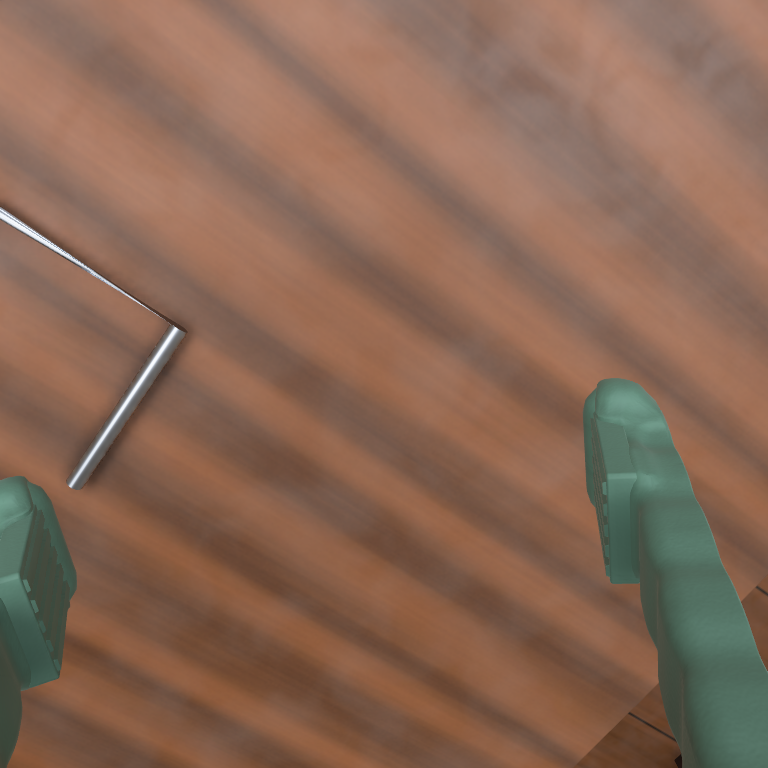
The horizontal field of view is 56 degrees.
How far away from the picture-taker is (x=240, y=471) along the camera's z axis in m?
0.334

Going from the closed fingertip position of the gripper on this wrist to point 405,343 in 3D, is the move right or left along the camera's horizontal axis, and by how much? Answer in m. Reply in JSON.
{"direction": "right", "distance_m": 0.024}

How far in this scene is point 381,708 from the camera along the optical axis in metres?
0.389

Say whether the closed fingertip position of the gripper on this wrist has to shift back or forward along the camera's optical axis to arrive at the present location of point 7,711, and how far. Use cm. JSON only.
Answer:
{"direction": "back", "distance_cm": 5.3}

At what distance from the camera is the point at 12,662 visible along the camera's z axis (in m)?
0.133

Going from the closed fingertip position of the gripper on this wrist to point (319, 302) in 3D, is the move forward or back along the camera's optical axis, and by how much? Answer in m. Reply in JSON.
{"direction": "forward", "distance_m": 0.136}

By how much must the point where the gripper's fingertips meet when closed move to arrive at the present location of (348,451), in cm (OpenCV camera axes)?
(-0.3, 0.7, 16.1)

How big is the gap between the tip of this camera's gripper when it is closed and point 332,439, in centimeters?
15.8

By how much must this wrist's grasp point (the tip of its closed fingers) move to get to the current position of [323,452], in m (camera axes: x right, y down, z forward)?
(-0.014, 0.007, 0.160)

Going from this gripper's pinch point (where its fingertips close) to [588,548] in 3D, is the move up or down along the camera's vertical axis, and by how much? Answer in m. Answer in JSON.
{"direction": "down", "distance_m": 0.059}

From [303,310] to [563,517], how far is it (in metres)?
0.165

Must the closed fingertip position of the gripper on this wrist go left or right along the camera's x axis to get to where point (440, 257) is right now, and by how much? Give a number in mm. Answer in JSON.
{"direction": "right", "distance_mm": 38}

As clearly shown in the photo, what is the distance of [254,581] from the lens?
1.166 feet

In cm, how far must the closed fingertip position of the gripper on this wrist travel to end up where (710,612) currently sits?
9.6

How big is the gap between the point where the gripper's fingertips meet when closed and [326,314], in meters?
0.149

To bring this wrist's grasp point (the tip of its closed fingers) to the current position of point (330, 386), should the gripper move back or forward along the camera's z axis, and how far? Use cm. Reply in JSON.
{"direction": "forward", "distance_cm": 14.9}

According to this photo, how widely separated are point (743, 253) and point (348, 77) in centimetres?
18.8

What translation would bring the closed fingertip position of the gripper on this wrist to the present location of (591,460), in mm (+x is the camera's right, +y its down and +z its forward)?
(62, -7, -7)

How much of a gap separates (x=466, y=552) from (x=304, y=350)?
13.2cm

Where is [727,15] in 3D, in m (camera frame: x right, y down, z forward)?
(0.136, -0.146, 0.284)
